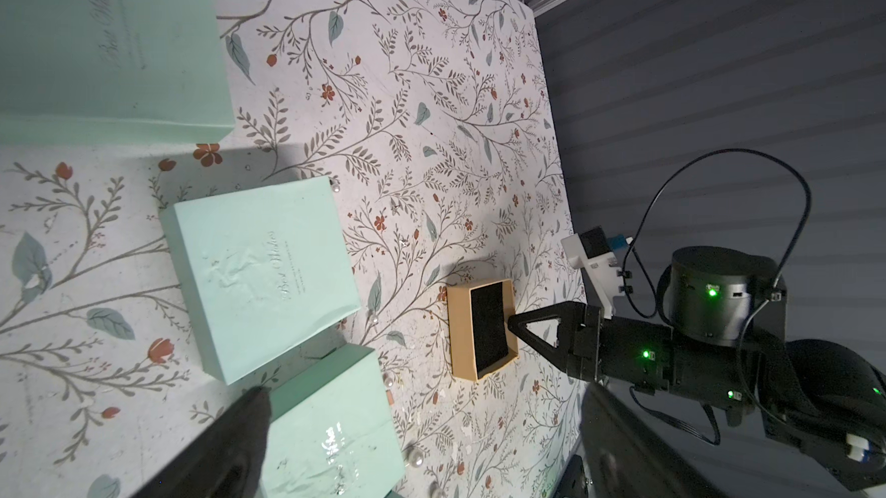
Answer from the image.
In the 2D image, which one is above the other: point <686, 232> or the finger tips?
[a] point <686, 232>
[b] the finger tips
a

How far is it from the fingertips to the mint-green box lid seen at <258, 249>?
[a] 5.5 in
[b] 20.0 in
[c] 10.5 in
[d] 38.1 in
a

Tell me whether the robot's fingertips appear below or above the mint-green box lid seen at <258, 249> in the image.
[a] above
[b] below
b

